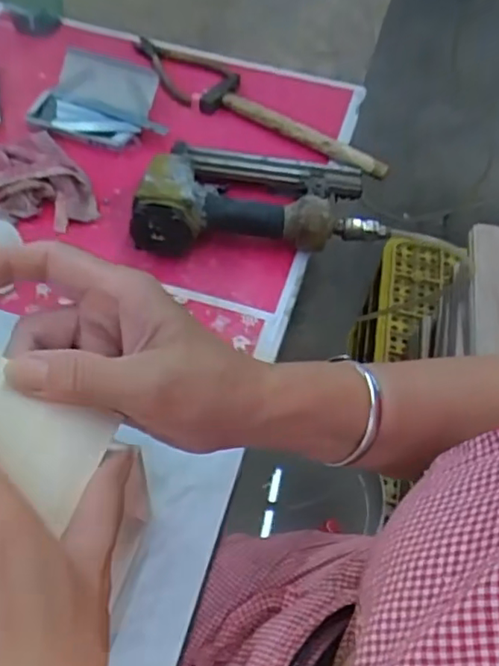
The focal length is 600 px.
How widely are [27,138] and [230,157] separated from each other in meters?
0.239

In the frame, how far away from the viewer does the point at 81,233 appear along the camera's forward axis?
63.4 cm

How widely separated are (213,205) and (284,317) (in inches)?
5.16

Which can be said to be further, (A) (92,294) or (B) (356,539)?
(B) (356,539)

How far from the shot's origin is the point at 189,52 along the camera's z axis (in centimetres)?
85.2

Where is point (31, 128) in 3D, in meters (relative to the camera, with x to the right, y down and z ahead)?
(-0.255, -0.238, 0.719)

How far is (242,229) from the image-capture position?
24.06 inches

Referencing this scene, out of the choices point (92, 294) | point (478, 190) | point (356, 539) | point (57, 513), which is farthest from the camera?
point (478, 190)

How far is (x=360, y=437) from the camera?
0.327 meters

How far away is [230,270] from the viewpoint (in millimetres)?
604

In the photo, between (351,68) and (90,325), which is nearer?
(90,325)

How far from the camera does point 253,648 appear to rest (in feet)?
1.396

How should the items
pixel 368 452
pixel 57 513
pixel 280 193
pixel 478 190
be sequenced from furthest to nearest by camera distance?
pixel 478 190 → pixel 280 193 → pixel 368 452 → pixel 57 513

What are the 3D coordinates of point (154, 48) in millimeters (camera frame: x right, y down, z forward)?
(-130, -383, 845)

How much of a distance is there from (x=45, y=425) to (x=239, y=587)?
29.6 cm

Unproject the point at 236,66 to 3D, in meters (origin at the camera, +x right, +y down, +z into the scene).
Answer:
(-0.017, -0.357, 0.842)

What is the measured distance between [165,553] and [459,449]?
240 millimetres

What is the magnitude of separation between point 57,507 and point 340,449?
154 mm

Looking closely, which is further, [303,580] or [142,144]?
[142,144]

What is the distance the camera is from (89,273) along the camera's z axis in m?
0.274

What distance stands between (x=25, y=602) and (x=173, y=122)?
2.107 feet

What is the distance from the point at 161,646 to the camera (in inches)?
15.50

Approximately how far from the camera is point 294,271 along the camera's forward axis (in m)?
0.602
